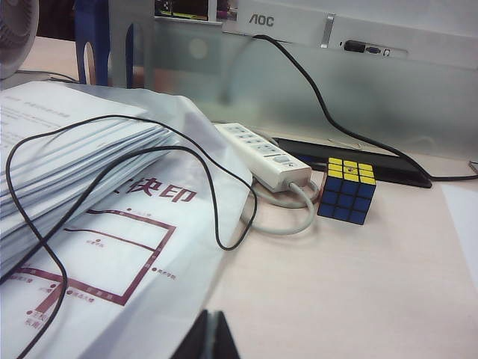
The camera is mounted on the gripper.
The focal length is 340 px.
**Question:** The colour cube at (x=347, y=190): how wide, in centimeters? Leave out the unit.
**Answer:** 6

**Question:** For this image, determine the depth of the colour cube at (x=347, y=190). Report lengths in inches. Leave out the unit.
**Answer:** 16

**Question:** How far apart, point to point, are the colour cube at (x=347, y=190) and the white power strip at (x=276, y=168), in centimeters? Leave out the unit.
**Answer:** 9

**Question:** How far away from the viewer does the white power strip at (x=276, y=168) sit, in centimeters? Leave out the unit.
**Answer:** 43

